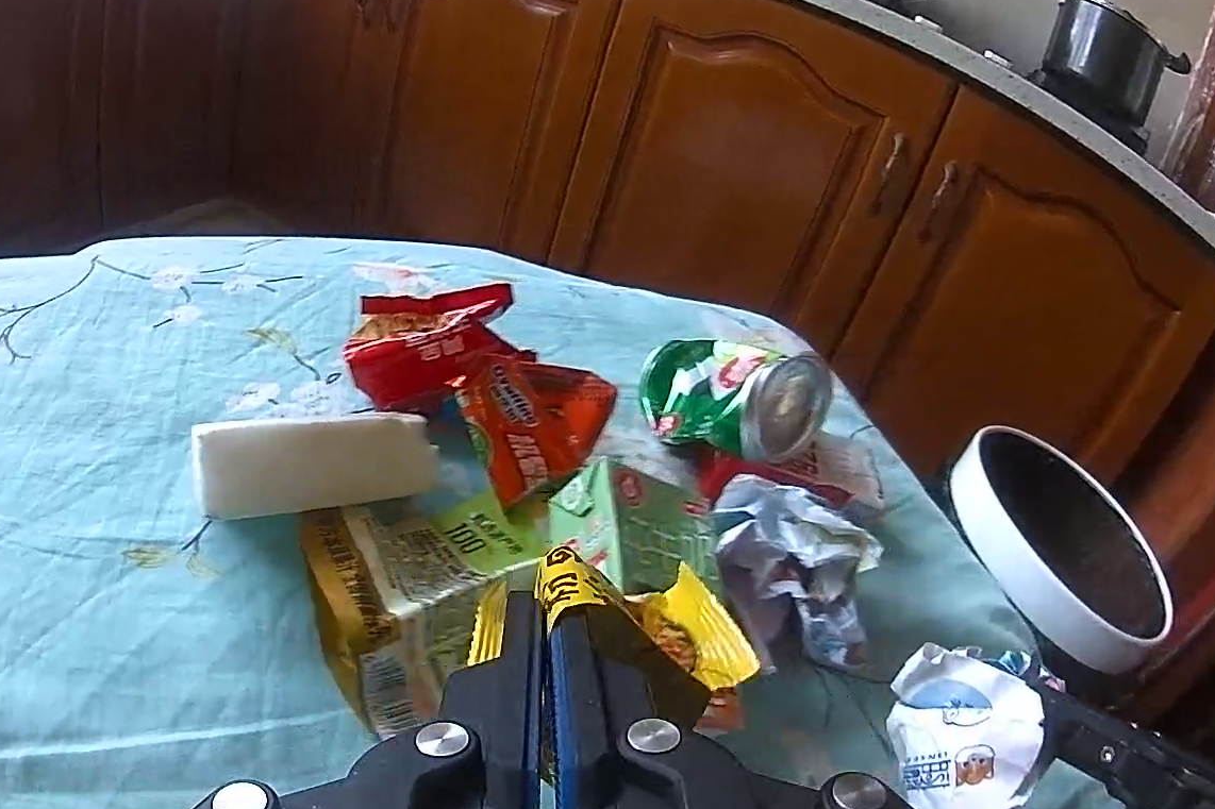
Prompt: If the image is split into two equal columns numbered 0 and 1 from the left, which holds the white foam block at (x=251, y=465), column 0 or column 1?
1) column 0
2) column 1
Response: 1

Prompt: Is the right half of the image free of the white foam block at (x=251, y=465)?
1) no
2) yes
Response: 2

